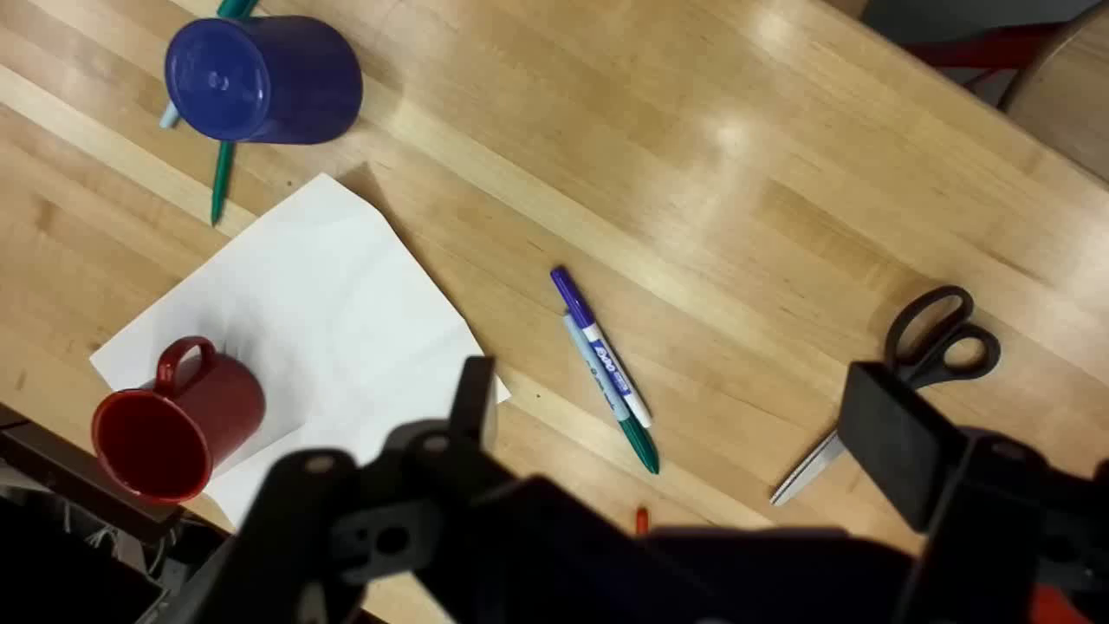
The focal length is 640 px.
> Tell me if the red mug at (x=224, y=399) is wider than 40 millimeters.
yep
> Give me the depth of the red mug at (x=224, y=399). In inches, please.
18.6 inches
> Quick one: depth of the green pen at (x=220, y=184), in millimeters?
452 millimeters
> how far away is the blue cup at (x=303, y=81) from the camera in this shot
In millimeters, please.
361 millimeters
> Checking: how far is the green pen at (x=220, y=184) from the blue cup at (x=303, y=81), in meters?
0.137 meters
